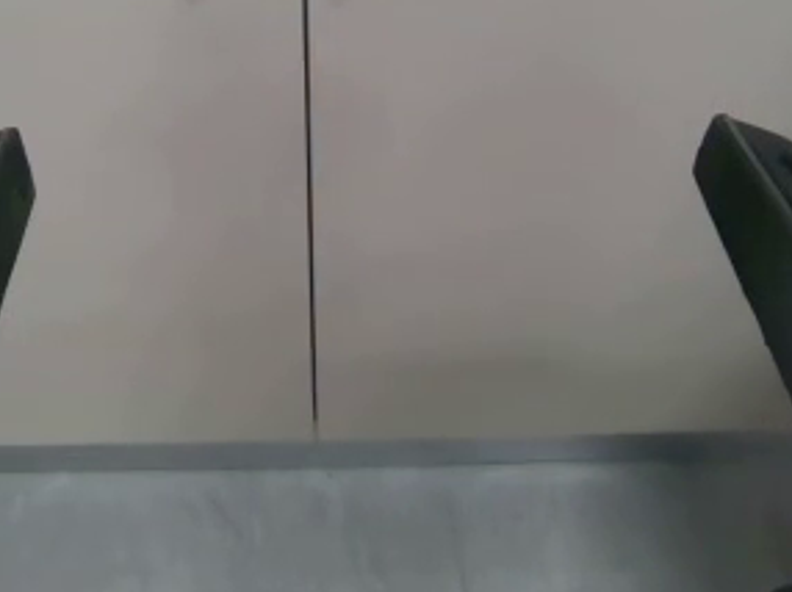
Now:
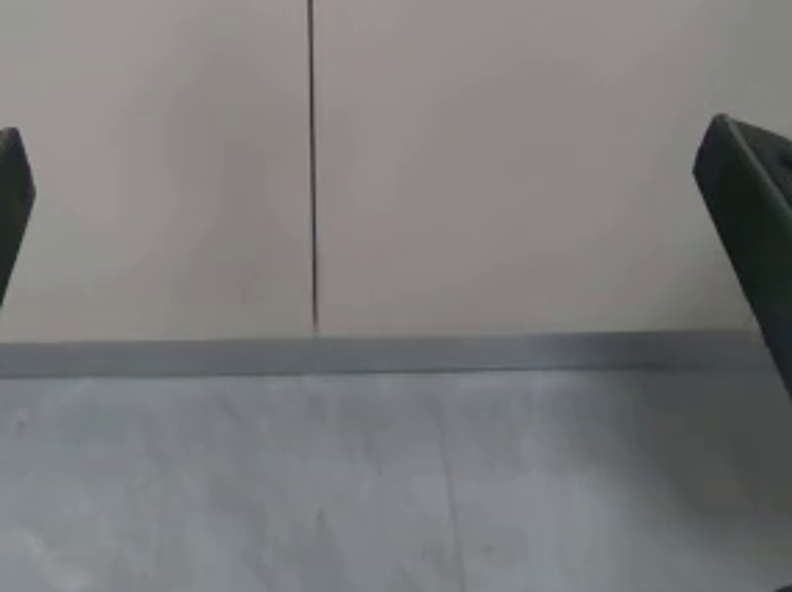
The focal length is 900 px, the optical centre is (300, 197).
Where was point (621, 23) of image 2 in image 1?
[673, 109]
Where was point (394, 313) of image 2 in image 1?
[404, 415]
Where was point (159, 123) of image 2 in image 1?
[132, 219]
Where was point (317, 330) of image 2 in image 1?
[316, 433]
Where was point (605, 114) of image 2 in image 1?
[649, 207]
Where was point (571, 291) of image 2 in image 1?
[604, 391]
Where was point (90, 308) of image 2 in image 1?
[60, 412]
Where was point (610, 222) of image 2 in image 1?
[651, 321]
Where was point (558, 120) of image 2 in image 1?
[595, 214]
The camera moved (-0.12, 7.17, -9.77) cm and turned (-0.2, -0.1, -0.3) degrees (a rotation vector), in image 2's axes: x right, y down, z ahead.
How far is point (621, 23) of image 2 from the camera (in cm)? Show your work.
In image 1: (673, 109)
Lens distortion: small
Corrected for the turn = (673, 109) rotated by (0.2, 0.1, 0.3) degrees = (675, 108)
Parallax in y = 108 - 23 = 85 px
Pixels from centre = 108 - 197 = -89 px
Depth = (focal length * move down - pixels from centre * move ahead) / parallax = (900 * 7.17 - (-89) * (-9.77)) / 85 = (6453 - 869.53) / 85 = 5583.47 / 85 = 65.7 cm
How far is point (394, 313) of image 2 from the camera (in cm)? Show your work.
In image 1: (404, 415)
Lens distortion: small
Corrected for the turn = (404, 415) rotated by (0.2, 0.1, 0.3) degrees = (404, 412)
Parallax in y = 412 - 313 = 99 px
Pixels from centre = 412 - 197 = 215 px
Depth = (focal length * move down - pixels from centre * move ahead) / parallax = (900 * 7.17 - 215 * (-9.77)) / 99 = (6453 - (-2100.55)) / 99 = 8553.55 / 99 = 86.4 cm
